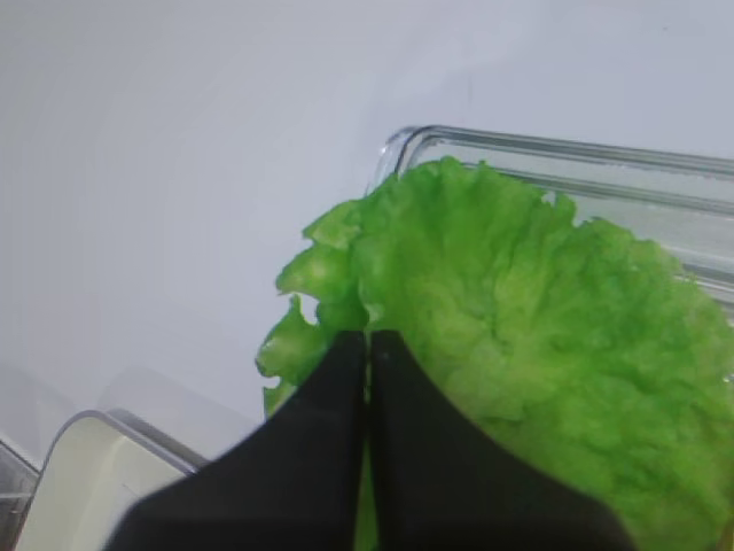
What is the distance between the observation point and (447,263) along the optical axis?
0.521ft

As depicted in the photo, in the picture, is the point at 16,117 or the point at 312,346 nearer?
the point at 312,346

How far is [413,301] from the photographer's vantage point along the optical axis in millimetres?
153

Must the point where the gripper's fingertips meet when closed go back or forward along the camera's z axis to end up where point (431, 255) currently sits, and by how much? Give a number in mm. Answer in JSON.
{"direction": "forward", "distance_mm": 33}

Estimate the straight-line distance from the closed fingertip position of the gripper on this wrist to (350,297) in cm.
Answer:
2.4

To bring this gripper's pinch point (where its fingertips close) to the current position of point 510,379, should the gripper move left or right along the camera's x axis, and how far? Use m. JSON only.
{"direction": "right", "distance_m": 0.041}

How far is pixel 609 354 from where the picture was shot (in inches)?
6.07

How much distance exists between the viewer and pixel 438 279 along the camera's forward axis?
158 mm

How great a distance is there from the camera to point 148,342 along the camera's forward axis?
301mm

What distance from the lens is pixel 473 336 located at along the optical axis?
0.162 metres

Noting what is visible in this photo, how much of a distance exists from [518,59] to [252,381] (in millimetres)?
183

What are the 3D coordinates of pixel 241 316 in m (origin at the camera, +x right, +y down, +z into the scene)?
(-0.063, 0.028, 0.273)

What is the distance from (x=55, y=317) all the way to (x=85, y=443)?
102mm

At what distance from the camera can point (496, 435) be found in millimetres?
158

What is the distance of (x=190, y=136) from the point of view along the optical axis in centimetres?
32.9

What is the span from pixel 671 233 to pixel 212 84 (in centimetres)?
26.6

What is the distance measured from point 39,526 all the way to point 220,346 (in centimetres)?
12.4

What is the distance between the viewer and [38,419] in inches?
13.03

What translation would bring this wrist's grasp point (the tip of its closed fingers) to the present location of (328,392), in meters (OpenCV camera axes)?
(-0.006, -0.004, -0.033)

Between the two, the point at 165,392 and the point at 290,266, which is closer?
the point at 290,266

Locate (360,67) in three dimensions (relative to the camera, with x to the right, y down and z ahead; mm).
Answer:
(-5, -94, 277)

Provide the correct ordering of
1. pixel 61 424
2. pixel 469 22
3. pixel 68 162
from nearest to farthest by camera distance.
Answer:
1. pixel 469 22
2. pixel 61 424
3. pixel 68 162

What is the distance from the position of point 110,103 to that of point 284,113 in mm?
160

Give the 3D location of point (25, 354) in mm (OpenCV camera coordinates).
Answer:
(-216, 60, 355)

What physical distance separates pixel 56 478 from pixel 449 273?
9.23 inches

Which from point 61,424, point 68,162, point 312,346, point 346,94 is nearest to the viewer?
point 312,346
